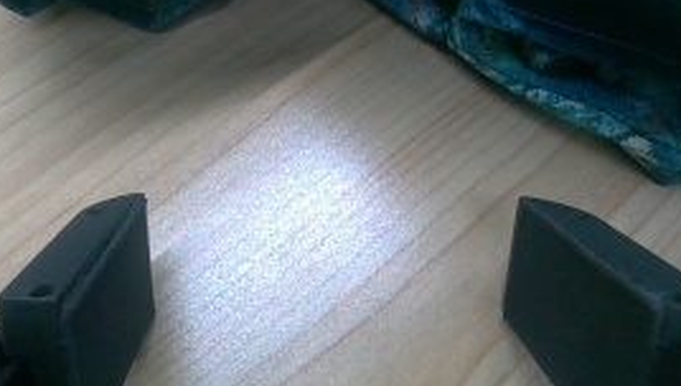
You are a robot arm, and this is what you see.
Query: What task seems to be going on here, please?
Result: The open gripper may be about to handle the fabric, though the exact task isn't clear.
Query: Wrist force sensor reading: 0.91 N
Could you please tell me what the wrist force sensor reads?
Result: The wrist force sensor reads 0.91 N.
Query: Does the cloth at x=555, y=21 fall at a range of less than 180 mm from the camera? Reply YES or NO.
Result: YES
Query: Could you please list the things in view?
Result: Gripper jaws, patterned fabric, wooden surface
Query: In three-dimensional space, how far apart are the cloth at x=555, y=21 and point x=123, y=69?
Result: 98 mm
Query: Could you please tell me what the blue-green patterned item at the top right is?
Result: A piece of fabric
